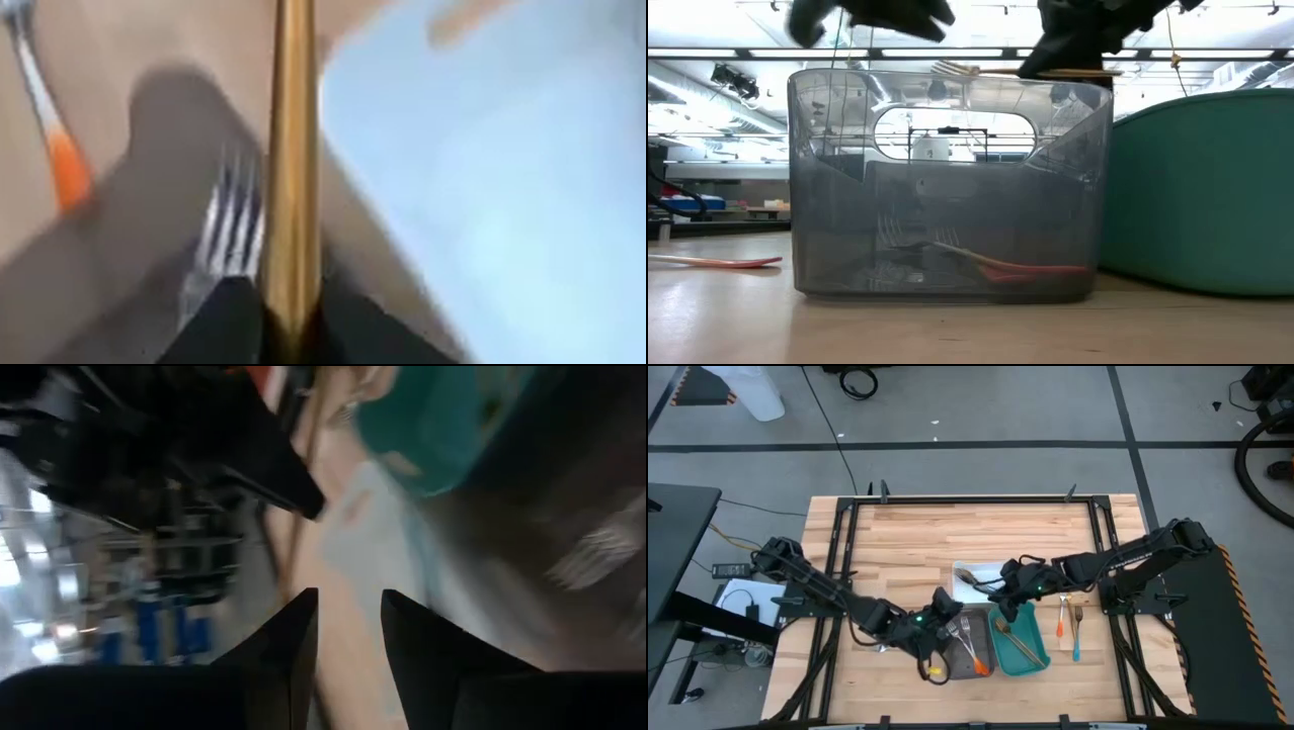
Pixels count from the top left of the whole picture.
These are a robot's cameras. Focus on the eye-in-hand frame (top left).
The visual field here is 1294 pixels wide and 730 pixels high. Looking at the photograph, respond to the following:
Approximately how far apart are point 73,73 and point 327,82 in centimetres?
20.6

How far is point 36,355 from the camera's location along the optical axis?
33.8 cm

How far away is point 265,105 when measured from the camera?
34.3 centimetres

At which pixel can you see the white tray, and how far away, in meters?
[552,190], 0.280 meters

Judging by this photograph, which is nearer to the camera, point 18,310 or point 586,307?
point 586,307

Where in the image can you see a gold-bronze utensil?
(297, 13)

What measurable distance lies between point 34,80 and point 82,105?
0.038 m

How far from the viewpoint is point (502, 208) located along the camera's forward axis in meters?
0.284

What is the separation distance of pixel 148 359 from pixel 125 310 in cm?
2.5

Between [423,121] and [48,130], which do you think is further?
[48,130]

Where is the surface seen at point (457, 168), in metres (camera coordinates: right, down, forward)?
(0.046, -0.005, 0.295)

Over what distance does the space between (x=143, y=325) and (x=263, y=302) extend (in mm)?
238

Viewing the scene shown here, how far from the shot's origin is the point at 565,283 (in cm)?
26.8

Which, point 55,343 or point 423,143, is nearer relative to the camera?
point 423,143

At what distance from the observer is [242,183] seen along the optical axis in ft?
1.008

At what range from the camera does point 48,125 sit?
0.387 meters

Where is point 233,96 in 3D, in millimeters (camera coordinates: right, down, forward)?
(-40, -37, 352)

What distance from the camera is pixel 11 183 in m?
0.384

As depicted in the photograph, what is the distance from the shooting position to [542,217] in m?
0.279
